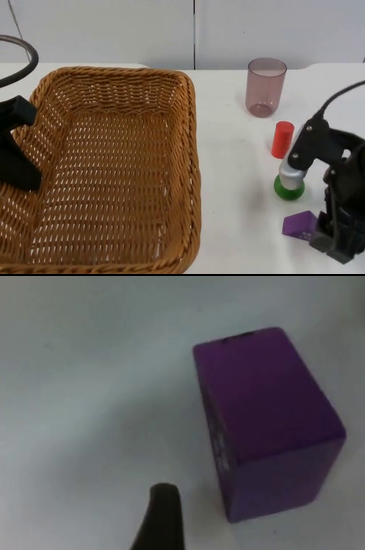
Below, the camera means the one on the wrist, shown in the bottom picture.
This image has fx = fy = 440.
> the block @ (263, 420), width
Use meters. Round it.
That'd be about 0.04 m.
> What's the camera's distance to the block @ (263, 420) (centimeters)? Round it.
About 12 cm from the camera.
